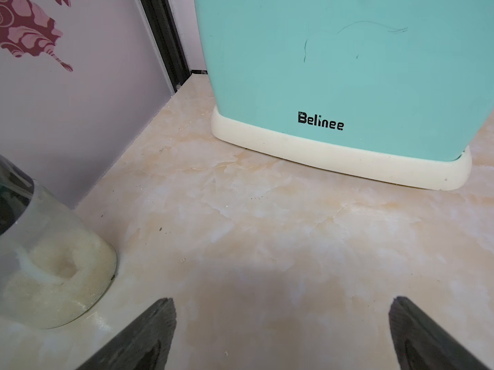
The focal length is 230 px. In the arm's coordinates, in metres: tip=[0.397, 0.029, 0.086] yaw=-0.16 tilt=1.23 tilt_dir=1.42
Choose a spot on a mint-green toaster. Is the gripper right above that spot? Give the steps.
Mint-green toaster: pixel (360, 78)
Going straight down, the gripper lands at: (282, 350)
Offset right in the image ≈ 0.061 m
Offset up in the image ≈ 0.143 m
Image right, in the arm's axes = (cos(yaw), sin(yaw)) = (cos(-0.16), sin(-0.16)) = (0.987, -0.159)
Image up, in the arm's axes = (-sin(yaw), cos(yaw)) = (0.159, 0.987)
Move = offset right × image right + offset up × image up = 0.061 × (0.987, -0.159) + 0.143 × (0.159, 0.987) = (0.083, 0.131) m
New position = tip + move = (0.397, 0.029) + (0.083, 0.131) = (0.480, 0.160) m
Length of the move = √(0.083² + 0.131²) = 0.155 m
Lined up (within 0.02 m)? 0.155 ≥ 0.02, so no
